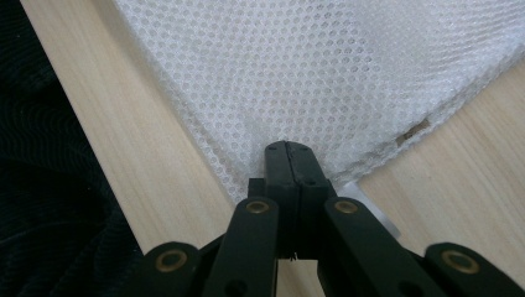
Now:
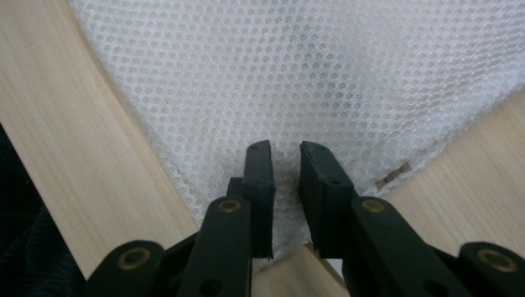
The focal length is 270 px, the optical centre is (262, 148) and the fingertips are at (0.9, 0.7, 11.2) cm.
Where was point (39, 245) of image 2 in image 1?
[106, 255]
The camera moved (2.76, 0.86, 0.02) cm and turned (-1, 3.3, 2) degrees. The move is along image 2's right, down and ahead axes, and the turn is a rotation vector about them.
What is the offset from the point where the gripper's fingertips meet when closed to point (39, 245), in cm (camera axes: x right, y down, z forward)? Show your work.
In image 1: (106, 255)
Lens distortion: small
With the camera's turn undone = (106, 255) rotated by (1, -3.3, -2) degrees = (90, 259)
Parallax in x = 90 - 39 = 51 px
Pixels from centre = 90 - 262 = -172 px
Depth = (focal length · move right - pixels from centre · move ahead) / parallax = (270 · 2.76 - (-172) · 0.02) / 51 = (745.2 - (-3.44)) / 51 = 748.64 / 51 = 14.7 cm
Right of the camera ≈ -12.3 cm
Down from the camera ≈ 5.4 cm
Offset = (right, down, depth) - fingertips = (-12.3, 5.4, 14.7) - (0.9, 0.7, 11.2) = (-13.2, 4.7, 3.5) cm
Would the fingertips close on that exact spot? no
